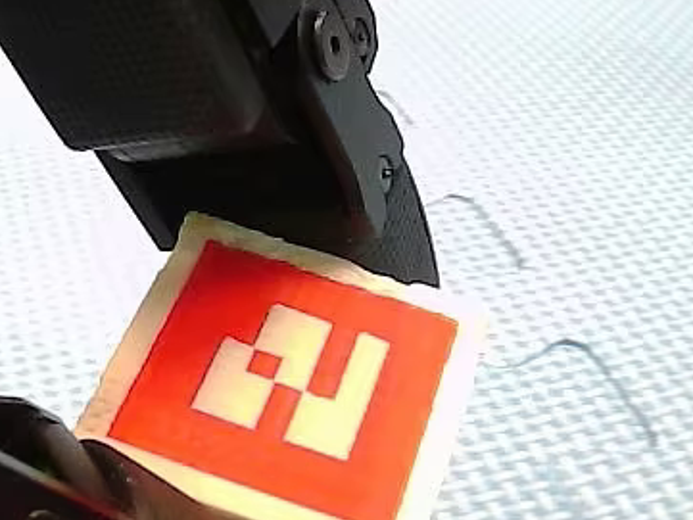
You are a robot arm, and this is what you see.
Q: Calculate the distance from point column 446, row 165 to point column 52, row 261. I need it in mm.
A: 87 mm
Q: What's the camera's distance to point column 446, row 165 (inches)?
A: 10.8 in
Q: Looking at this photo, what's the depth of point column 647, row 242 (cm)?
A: 25.3 cm
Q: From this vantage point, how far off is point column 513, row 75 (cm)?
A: 31.7 cm
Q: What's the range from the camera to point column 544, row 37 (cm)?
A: 33.8 cm
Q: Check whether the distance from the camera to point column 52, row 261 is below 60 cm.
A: yes
